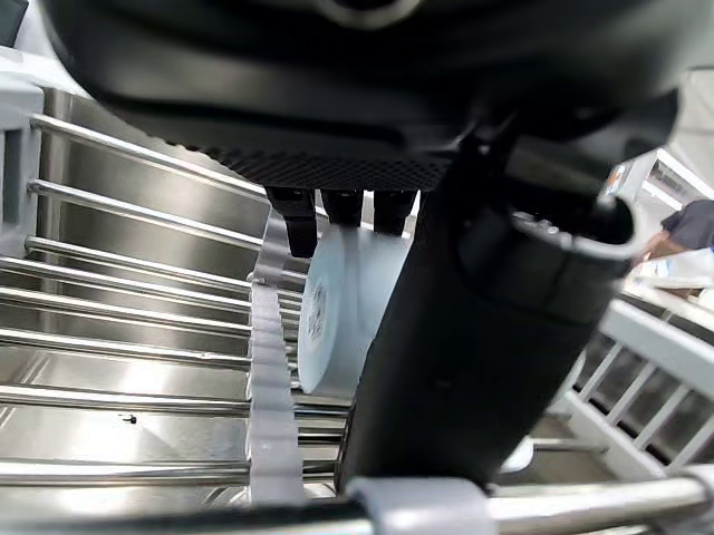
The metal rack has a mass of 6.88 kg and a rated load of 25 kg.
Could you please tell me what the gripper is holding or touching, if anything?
The gripper's black fingers appear to be touching a white, rounded object with a printed mark on its flat face.
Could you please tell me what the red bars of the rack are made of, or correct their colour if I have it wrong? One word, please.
Silver
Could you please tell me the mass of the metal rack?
The metal rack has a mass of 6.88 kg.
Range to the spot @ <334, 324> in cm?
11.6 centimeters
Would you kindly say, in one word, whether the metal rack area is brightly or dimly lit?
Brightly
